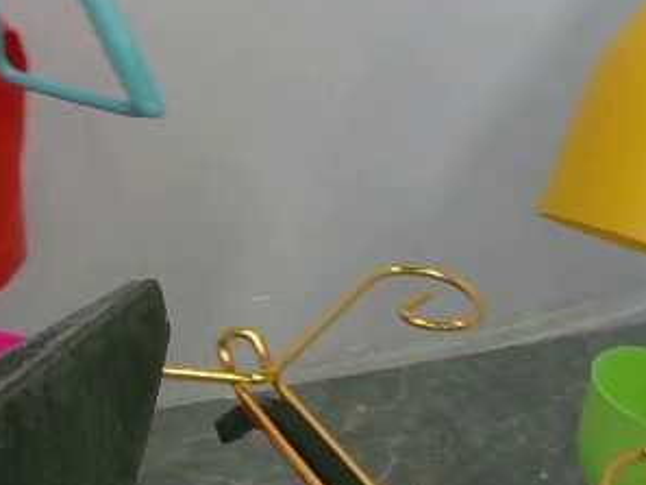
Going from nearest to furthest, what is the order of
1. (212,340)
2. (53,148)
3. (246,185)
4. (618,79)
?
(618,79)
(53,148)
(246,185)
(212,340)

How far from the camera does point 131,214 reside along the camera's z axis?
623mm

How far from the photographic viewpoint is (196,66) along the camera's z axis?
58.4cm

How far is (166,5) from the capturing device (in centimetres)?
55.7

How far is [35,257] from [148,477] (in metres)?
0.180

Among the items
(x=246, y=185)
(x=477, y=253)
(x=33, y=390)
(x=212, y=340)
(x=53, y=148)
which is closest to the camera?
(x=33, y=390)

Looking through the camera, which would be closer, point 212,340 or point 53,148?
point 53,148

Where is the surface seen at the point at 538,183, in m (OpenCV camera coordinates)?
(0.198, -0.054, 0.764)

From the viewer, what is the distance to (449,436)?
71.8cm

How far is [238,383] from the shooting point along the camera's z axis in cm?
32.3

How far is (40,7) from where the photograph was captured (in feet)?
1.750

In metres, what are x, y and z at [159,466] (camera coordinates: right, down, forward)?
(-0.119, 0.165, 0.659)

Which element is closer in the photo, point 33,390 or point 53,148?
point 33,390

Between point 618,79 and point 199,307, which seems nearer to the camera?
point 618,79

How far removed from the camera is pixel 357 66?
2.063 ft

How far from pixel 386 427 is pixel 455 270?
0.155m

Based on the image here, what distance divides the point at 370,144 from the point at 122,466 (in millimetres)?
550

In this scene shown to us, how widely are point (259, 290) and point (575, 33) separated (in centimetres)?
34.0

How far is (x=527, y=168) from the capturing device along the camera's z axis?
0.748m

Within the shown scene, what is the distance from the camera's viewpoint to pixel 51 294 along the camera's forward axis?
0.633 meters

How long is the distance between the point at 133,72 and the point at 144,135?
1.056 feet

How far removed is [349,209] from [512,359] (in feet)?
0.819

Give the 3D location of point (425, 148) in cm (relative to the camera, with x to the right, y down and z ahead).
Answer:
(8.4, -7.7, 69.1)
